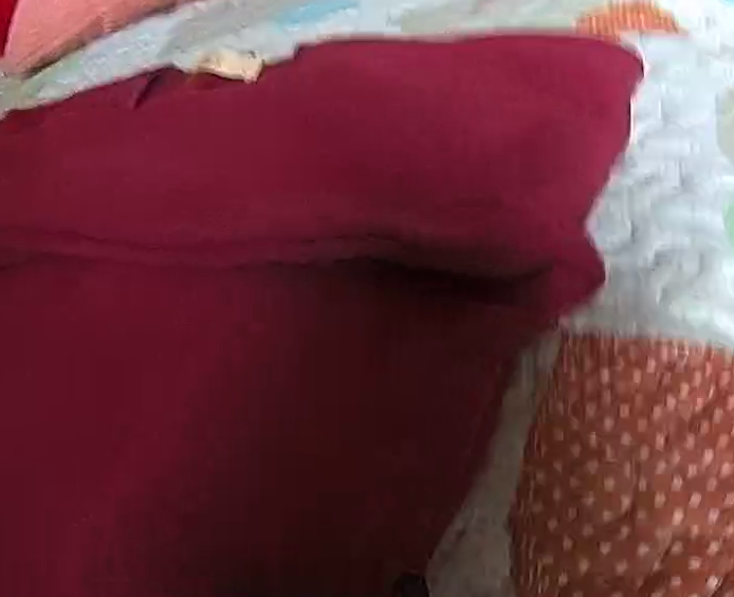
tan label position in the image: x=230, y=60
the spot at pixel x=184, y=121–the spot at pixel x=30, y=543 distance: 20.8 centimeters
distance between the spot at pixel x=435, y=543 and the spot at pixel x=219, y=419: 6.2 centimeters
